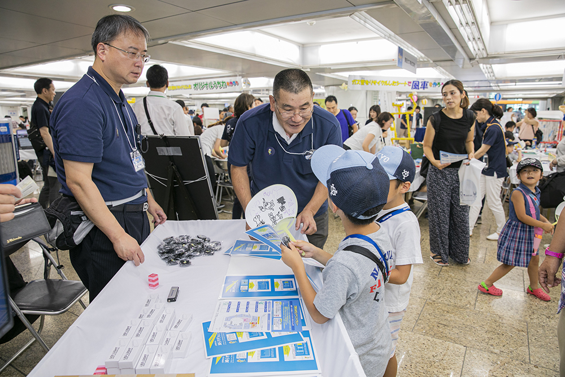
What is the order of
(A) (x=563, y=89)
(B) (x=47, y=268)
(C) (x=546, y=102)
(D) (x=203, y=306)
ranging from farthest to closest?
(C) (x=546, y=102) > (A) (x=563, y=89) > (B) (x=47, y=268) > (D) (x=203, y=306)

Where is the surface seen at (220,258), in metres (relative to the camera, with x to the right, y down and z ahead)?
(-0.28, 0.32, 1.51)

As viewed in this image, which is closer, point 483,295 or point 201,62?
point 483,295

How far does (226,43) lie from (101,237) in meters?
6.11

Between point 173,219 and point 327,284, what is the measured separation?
2315 mm

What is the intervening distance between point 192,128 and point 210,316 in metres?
2.88

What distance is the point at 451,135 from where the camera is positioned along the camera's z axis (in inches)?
120

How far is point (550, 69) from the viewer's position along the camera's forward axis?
10.1 m

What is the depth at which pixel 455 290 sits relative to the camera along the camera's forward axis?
110 inches

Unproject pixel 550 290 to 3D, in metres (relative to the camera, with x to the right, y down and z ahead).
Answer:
(2.24, 0.85, 2.78)

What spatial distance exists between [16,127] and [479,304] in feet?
48.6

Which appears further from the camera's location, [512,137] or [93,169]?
[512,137]

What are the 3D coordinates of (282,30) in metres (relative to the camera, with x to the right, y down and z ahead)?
(-0.01, -3.37, 7.11)

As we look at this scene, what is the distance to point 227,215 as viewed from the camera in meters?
5.05

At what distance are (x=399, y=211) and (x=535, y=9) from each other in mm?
6431

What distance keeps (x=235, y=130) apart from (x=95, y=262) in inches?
36.9

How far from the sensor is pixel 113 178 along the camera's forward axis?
4.50 feet

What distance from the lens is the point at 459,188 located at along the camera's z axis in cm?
310

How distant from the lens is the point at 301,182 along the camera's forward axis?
1825 millimetres

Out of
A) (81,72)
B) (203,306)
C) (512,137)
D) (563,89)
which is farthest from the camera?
(563,89)

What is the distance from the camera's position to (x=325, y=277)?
1.03 meters

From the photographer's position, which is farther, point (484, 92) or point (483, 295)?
point (484, 92)

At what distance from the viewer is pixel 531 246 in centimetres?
250
